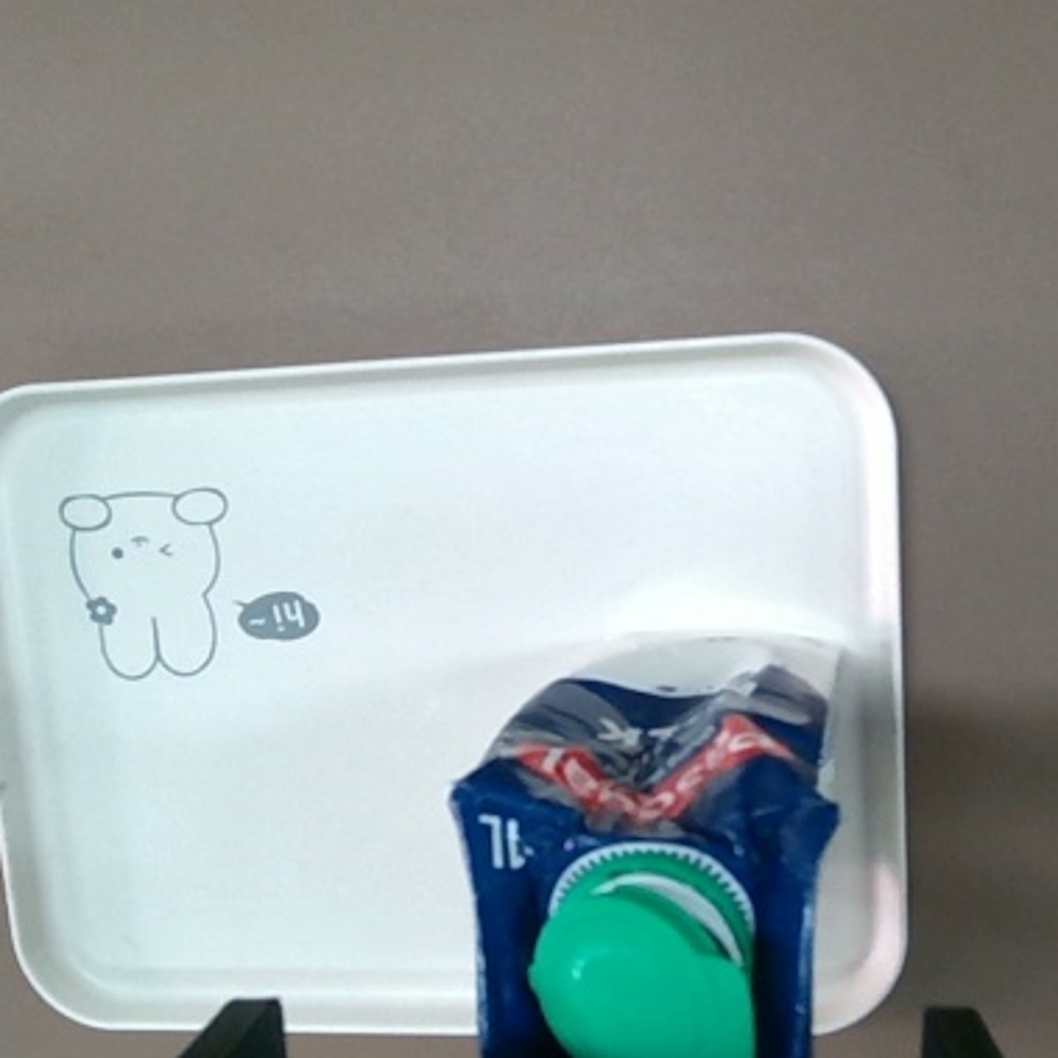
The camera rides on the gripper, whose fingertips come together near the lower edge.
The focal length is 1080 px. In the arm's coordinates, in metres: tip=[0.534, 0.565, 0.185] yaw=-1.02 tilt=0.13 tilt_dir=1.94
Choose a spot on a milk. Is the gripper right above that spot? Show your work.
Milk: at (646, 986)
Where the gripper would land: (620, 1018)
Error right in the image ≈ 0.005 m
Error up in the image ≈ 0.005 m
Image right, in the arm's axes = (cos(yaw), sin(yaw)) = (cos(-1.02), sin(-1.02)) = (0.523, -0.852)
Image up, in the arm's axes = (-sin(yaw), cos(yaw)) = (0.852, 0.523)
Move = error right × image right + error up × image up = 0.005 × (0.523, -0.852) + 0.005 × (0.852, 0.523) = (0.007, -0.002) m
New position = tip + move = (0.534, 0.565) + (0.007, -0.002) = (0.541, 0.563) m
Distance to move = √(0.007² + (-0.002)²) = 0.007 m
Lined up (within 0.02 m)? 0.007 < 0.02, so yes
